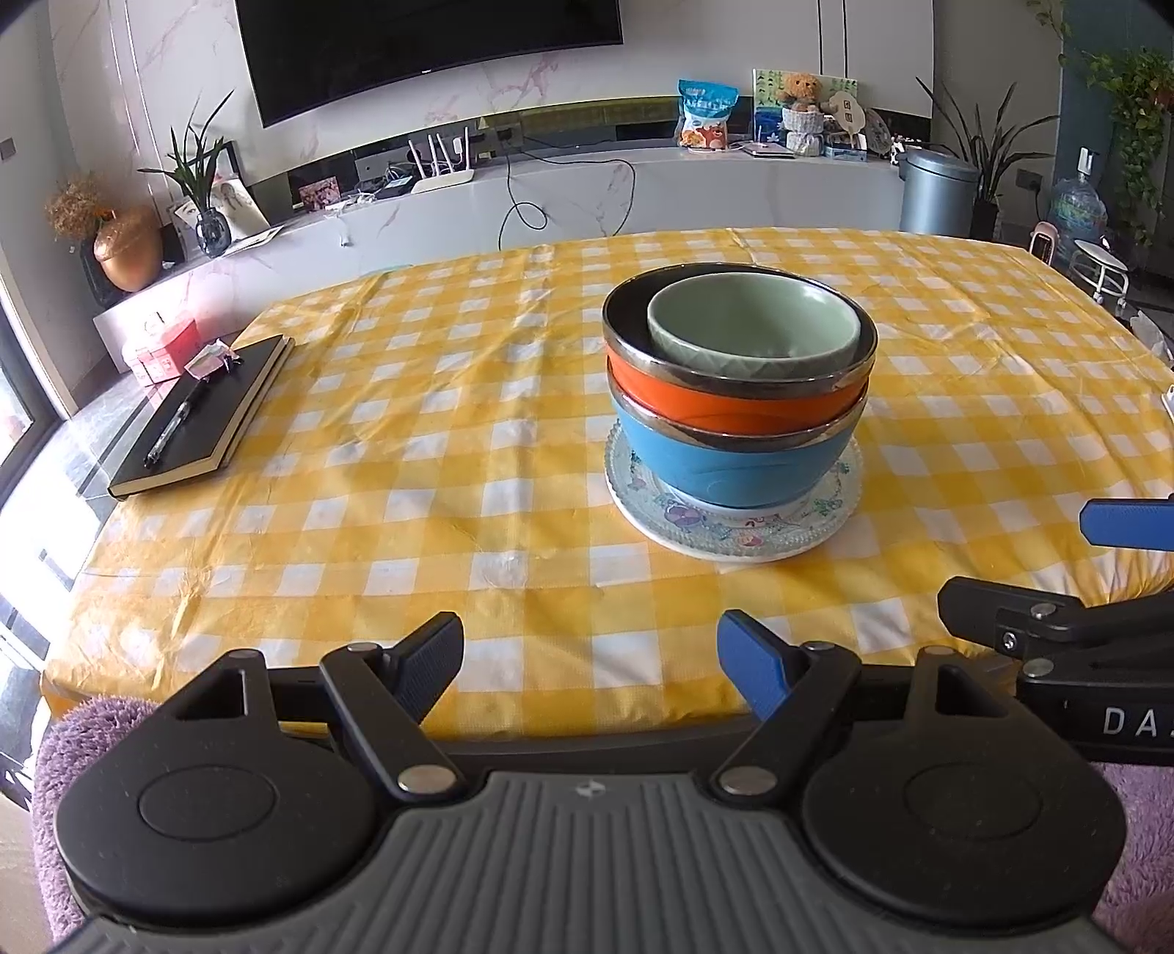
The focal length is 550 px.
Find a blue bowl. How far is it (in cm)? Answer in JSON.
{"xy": [727, 478], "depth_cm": 23.6}
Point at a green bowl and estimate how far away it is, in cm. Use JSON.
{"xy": [752, 326], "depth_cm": 27.1}
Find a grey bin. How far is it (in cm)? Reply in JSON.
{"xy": [939, 183], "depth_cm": 123.3}
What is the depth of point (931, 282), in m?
0.506
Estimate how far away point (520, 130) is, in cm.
156.7
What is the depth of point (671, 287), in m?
0.261
